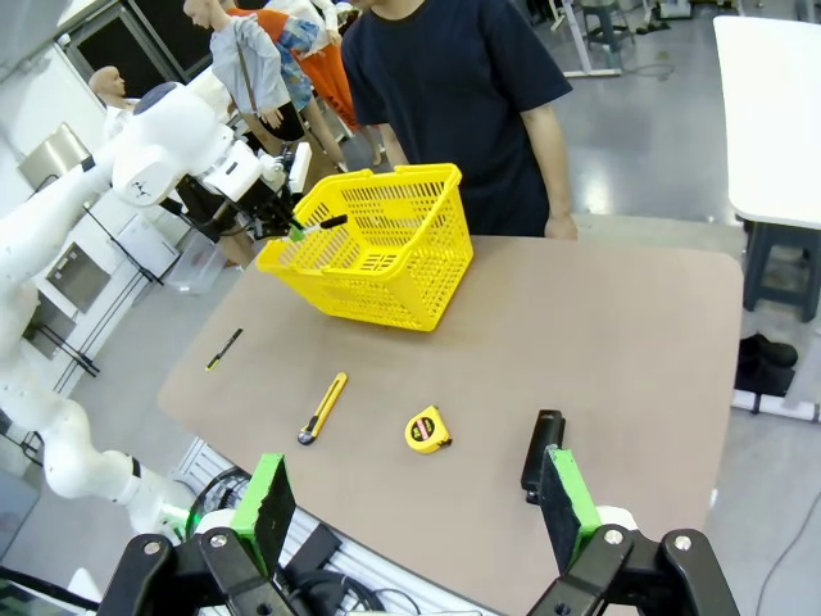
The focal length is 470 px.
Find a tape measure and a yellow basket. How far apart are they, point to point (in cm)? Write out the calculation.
Tape measure: at (426, 433), depth ≈ 65.2 cm
Yellow basket: at (391, 275), depth ≈ 64.2 cm
Difference in the image plane ≈ 22.8 cm
Depth difference = 65.2 - 64.2 = 1.0 cm
Distance = √(difference in the image plane² + depth difference²) = √(22.8² + 1.0²) = 22.8 cm
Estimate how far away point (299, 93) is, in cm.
224.6
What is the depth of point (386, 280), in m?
0.651
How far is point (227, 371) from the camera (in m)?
1.003
